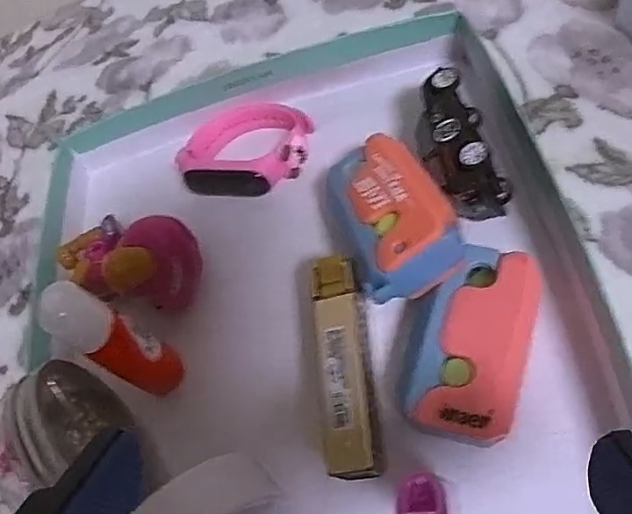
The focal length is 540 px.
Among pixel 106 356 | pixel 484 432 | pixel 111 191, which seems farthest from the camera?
pixel 111 191

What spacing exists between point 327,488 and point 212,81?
0.20 m

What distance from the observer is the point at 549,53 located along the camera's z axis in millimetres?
260

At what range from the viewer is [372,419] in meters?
0.18

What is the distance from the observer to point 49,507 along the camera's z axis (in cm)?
7.6

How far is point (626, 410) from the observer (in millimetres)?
156

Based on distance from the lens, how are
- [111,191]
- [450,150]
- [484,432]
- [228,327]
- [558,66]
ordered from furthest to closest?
[111,191]
[558,66]
[228,327]
[450,150]
[484,432]

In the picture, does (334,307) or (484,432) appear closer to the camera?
(484,432)

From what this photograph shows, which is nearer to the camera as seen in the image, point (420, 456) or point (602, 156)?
point (420, 456)

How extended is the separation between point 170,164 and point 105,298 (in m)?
0.09

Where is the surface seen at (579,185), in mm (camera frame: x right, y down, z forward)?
(116, -32, 219)

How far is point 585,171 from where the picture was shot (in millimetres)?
222

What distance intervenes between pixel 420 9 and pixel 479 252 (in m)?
0.18

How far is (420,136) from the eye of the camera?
224mm

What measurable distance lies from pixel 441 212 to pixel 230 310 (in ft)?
0.33

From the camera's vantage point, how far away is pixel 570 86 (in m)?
0.25

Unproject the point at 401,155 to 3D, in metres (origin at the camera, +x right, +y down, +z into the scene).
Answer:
(0.034, -0.040, 0.211)

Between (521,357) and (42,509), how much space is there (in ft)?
0.49

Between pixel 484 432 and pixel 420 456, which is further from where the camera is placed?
pixel 420 456

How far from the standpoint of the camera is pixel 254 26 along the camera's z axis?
0.33 metres

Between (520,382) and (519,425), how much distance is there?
2.0 cm

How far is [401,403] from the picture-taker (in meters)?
0.18

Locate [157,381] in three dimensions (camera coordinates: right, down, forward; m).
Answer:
(-0.065, 0.050, 0.210)
